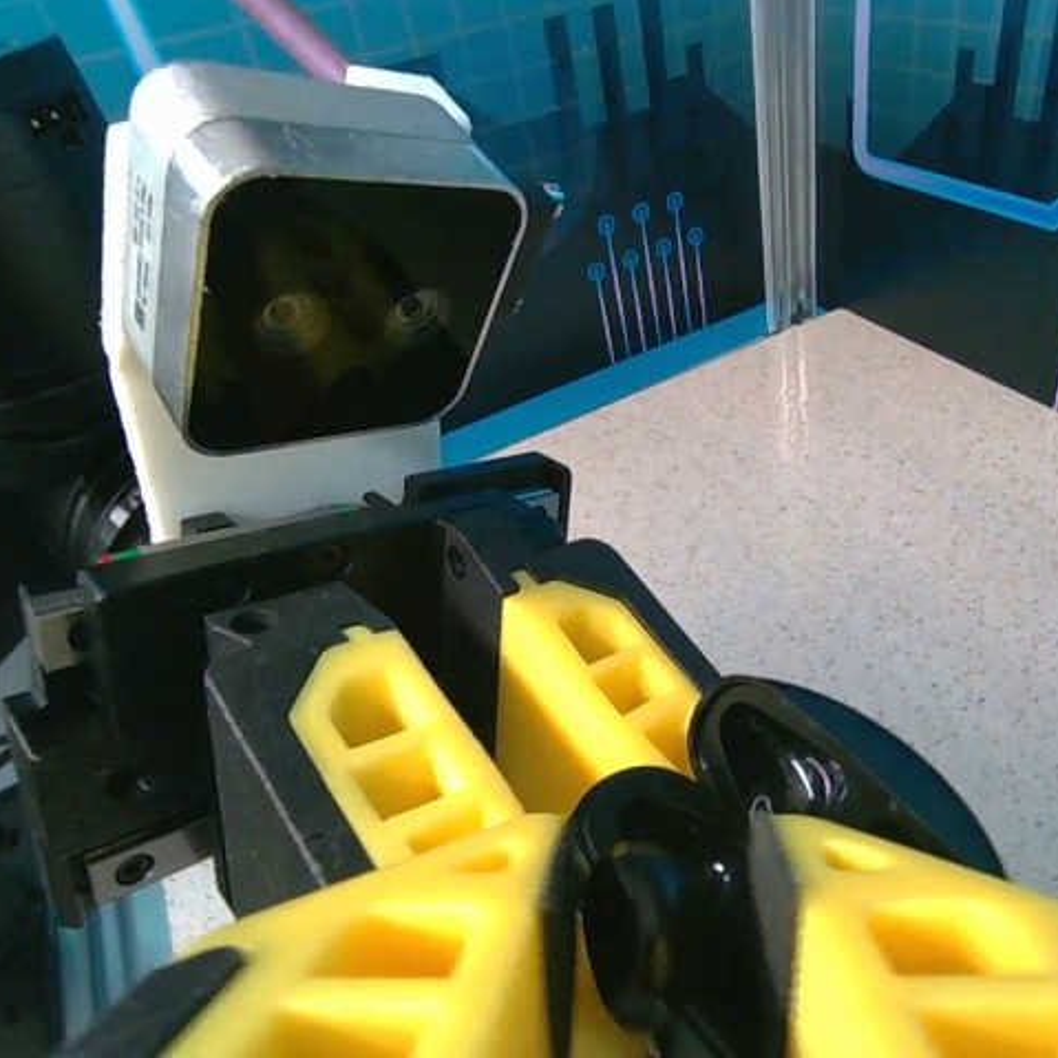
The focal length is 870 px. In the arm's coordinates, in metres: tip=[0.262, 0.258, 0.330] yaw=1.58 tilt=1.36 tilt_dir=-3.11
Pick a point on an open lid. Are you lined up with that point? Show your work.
Open lid: pixel (838, 776)
Where the gripper would land if lowered vertically: (665, 857)
Error right in the image ≈ 0.020 m
Error up in the image ≈ 0.010 m
Image right, in the arm's axes = (cos(yaw), sin(yaw)) = (cos(1.58), sin(1.58)) = (-0.009, 1.000)
Image up, in the arm's axes = (-sin(yaw), cos(yaw)) = (-1.000, -0.009)
Move = error right * image right + error up * image up = 0.020 * (-0.009, 1.000) + 0.010 * (-1.000, -0.009) = (-0.010, 0.020) m
Goal = tip + move = (0.262, 0.258) + (-0.010, 0.020) = (0.252, 0.278) m
Length of the move = sqrt((-0.010)^2 + 0.020^2) = 0.022 m
Lined up (within 0.02 m)? 0.022 >= 0.02, so no
